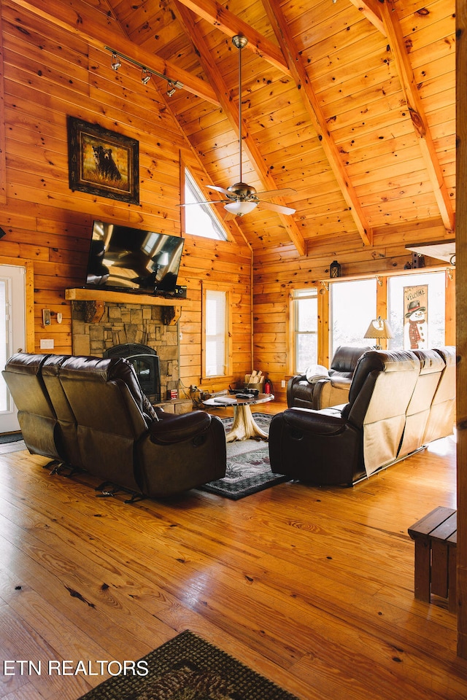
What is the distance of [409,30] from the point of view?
478cm

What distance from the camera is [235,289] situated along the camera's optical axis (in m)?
8.49

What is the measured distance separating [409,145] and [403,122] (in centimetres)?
31

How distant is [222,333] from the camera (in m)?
8.34

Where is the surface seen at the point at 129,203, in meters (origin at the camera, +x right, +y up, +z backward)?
(-1.52, 2.15, -6.57)

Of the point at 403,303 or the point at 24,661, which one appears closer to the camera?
the point at 24,661

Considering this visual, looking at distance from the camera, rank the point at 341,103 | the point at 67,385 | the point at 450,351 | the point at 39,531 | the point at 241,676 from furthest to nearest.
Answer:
the point at 341,103, the point at 450,351, the point at 67,385, the point at 39,531, the point at 241,676

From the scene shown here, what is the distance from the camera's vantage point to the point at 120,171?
6.46m

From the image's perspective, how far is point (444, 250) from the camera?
184 inches

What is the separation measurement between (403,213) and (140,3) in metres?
4.71

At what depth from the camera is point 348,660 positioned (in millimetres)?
1634

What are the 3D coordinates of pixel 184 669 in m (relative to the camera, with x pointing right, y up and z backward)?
(-0.17, -1.13, -1.59)

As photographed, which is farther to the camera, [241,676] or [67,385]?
[67,385]

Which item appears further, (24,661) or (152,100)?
(152,100)

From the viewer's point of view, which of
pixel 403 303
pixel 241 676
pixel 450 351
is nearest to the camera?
pixel 241 676

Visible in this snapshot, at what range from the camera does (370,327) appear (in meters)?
6.52

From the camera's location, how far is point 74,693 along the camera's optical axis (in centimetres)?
150

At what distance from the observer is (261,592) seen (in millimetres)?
2084

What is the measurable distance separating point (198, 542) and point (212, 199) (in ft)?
21.1

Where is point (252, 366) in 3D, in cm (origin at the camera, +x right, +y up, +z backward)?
(39, -33, -895)

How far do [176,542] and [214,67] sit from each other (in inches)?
242

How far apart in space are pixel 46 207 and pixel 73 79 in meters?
1.79

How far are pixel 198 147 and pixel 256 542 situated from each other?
6.73 m
